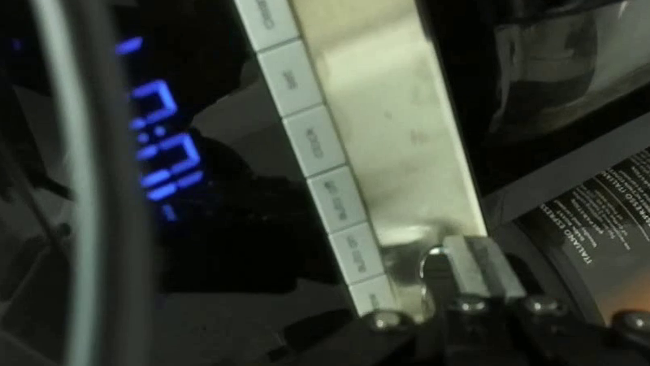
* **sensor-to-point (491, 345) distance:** 10.8 centimetres.
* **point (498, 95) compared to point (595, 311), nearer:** Point (498, 95).
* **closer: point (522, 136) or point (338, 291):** Point (338, 291).
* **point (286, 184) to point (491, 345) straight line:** 6.6 centimetres.
